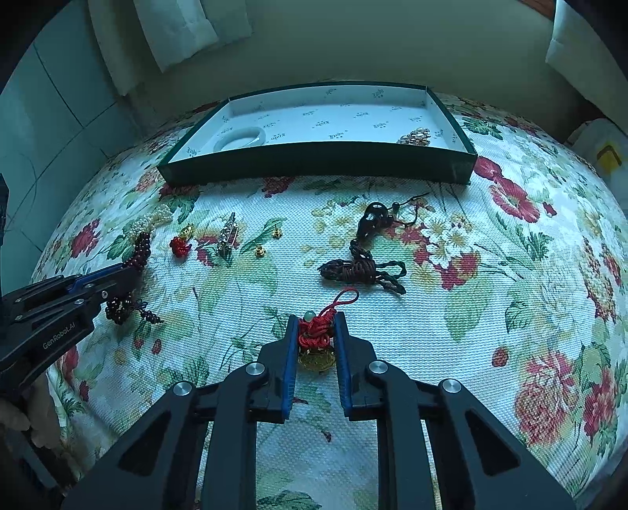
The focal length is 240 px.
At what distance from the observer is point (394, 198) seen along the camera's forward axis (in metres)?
0.184

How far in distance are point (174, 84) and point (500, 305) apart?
867 mm

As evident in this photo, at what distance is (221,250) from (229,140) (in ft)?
0.627

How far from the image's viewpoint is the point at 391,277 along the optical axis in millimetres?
141

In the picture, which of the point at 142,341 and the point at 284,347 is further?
the point at 142,341

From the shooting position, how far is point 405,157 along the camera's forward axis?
178mm

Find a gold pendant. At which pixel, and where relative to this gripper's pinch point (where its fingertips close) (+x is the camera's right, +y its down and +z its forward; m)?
(316, 340), offset (-0.001, 0.002, -0.014)

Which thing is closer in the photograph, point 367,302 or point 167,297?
point 367,302

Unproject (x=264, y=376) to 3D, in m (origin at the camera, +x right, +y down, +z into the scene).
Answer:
(-0.018, 0.039, 0.075)

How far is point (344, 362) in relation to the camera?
84mm

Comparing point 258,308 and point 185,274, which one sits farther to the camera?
point 185,274

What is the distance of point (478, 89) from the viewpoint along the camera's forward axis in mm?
376

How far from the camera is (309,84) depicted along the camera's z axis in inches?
11.82

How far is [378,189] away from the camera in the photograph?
0.193 metres

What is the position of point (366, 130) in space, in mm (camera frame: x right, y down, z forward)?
(59, -156, 250)

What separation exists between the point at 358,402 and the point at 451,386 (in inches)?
1.27

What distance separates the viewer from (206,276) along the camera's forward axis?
0.547 ft

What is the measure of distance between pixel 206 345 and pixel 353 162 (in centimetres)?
18.1

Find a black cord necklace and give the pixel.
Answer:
(364,255)
